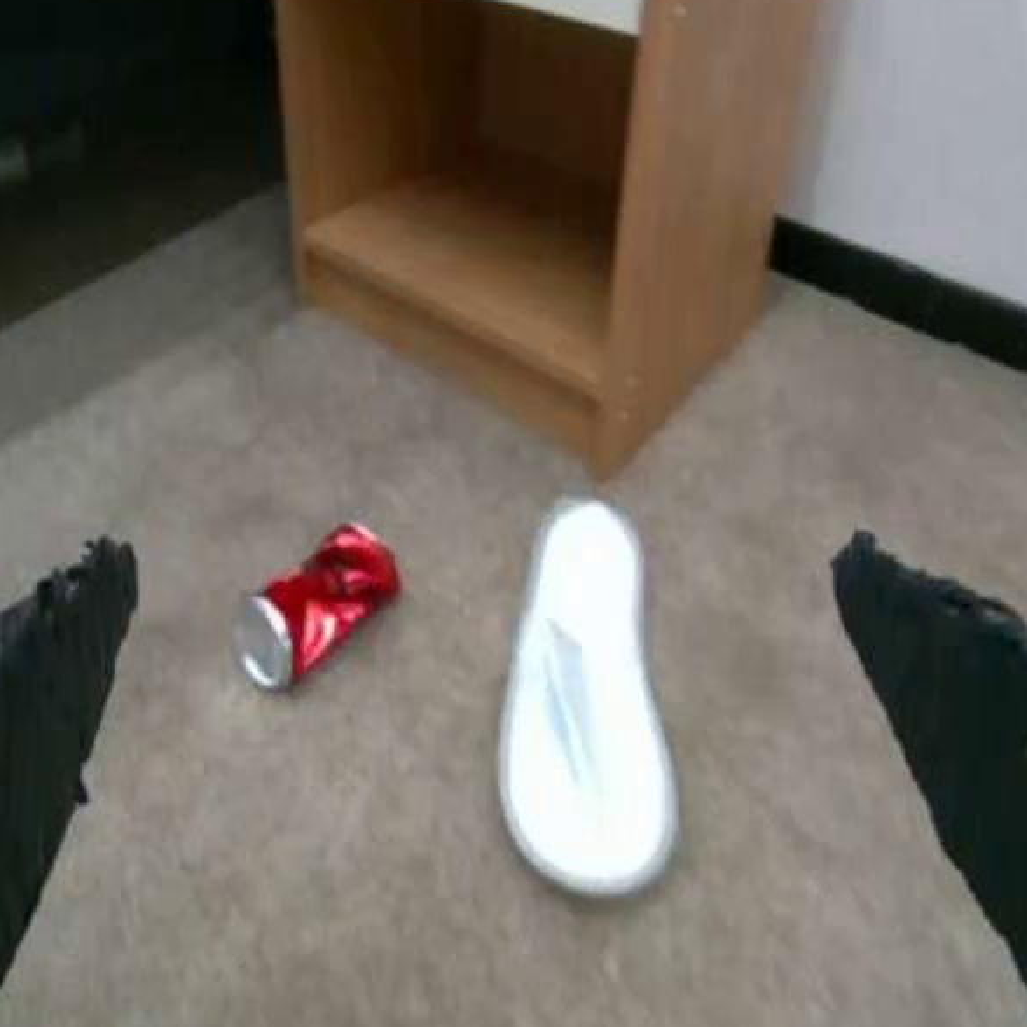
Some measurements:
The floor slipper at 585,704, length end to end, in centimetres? 24.3 cm
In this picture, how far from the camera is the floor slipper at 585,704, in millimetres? 540 mm
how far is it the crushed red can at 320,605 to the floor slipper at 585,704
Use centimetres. 19.1 cm
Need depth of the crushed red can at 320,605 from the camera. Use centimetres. 60.0 cm
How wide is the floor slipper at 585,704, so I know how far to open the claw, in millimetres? 101 mm
